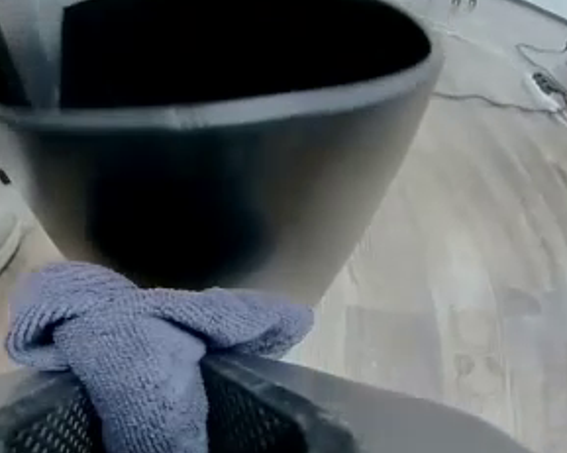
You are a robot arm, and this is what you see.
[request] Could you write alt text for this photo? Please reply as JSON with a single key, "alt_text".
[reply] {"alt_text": "A gripper holds a bunched-up cloth in front of a large dark open container on a pale floor."}
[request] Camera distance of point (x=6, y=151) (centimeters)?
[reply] 6.1 cm
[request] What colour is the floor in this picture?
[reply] The floor is a pale greyish beige.
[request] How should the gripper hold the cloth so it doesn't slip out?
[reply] Pinch a thick fold firmly.
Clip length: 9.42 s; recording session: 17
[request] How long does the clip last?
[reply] 9.42 s
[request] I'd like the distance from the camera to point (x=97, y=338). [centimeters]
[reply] 6.2 cm
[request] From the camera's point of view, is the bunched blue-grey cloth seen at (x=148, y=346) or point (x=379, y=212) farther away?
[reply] point (x=379, y=212)
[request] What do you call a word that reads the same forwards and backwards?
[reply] A palindrome
